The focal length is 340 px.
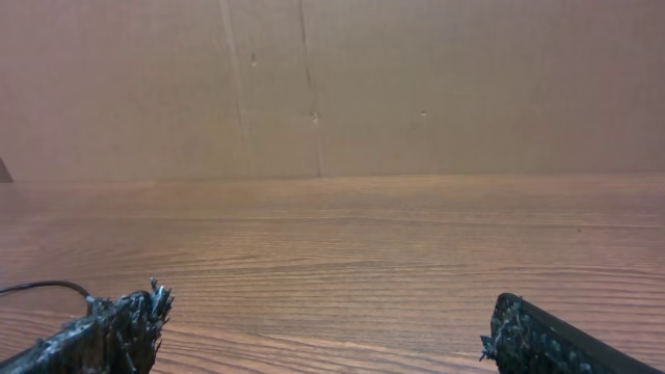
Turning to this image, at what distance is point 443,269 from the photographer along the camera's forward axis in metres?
0.380

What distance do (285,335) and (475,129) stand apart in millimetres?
448

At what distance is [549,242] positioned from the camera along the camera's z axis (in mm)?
400

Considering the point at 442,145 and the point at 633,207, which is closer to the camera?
the point at 633,207

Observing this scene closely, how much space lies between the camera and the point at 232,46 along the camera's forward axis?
0.601m

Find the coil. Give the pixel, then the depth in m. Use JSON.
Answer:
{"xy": [64, 284], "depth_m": 0.433}

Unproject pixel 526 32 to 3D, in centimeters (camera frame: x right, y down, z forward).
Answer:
(29.3, -22.8, 49.8)

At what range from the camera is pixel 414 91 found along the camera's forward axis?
1.854ft

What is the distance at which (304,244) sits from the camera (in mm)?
456

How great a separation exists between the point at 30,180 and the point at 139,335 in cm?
104.2

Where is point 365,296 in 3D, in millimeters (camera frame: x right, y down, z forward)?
(38, 118, 357)

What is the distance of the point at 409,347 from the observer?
0.966 feet

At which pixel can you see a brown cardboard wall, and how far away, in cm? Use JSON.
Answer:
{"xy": [333, 84], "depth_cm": 59.0}

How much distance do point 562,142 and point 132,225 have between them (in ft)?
2.379

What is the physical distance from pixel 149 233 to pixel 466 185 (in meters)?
0.520

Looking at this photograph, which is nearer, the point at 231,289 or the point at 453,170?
the point at 231,289

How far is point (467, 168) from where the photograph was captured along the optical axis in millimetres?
597

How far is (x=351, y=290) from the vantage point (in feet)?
1.204
